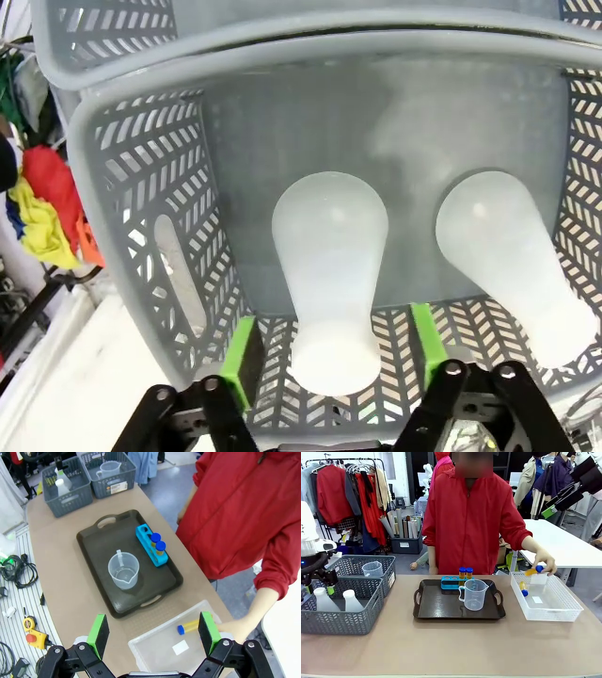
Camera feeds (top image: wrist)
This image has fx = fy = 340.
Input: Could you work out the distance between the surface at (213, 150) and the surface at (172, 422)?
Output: Taking depth into account, the surface at (213, 150) and the surface at (172, 422) are 7.5 inches apart.
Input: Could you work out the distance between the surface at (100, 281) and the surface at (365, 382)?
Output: Taking depth into account, the surface at (100, 281) and the surface at (365, 382) are 63.4 inches apart.
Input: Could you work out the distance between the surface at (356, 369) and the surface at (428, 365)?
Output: Taking depth into account, the surface at (356, 369) and the surface at (428, 365) are 1.6 inches apart.
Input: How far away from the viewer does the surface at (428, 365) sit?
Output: The surface at (428, 365) has a depth from the camera of 3.9 inches.
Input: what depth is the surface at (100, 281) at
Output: From the viewpoint of this photo, the surface at (100, 281) is 55.2 inches away.
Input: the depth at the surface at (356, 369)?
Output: Along the camera's viewing axis, the surface at (356, 369) is 5.2 inches out.
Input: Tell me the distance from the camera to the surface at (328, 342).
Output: Seen from the camera, the surface at (328, 342) lies at a depth of 5.2 inches.
